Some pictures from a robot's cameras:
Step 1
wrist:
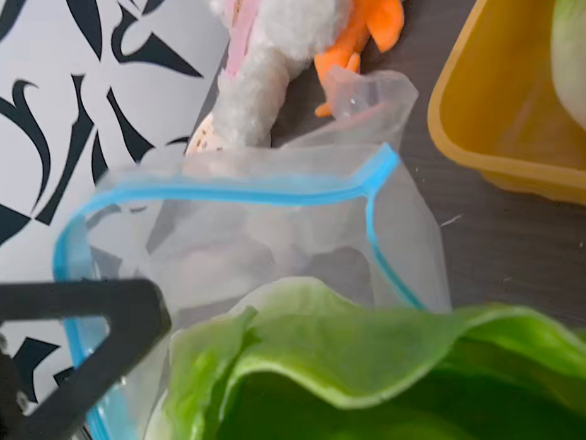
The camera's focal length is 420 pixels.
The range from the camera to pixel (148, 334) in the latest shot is 109mm.
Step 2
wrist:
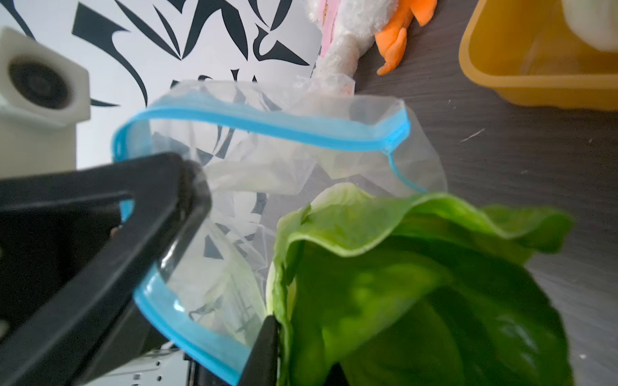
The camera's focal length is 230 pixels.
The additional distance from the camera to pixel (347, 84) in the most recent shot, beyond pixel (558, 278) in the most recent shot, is 195mm.
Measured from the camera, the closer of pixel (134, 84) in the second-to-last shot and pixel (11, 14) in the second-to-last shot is pixel (11, 14) in the second-to-last shot.
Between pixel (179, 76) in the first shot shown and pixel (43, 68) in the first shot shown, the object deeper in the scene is pixel (179, 76) in the first shot shown.
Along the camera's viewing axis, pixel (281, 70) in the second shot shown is 630mm out.
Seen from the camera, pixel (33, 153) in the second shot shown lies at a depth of 100mm.
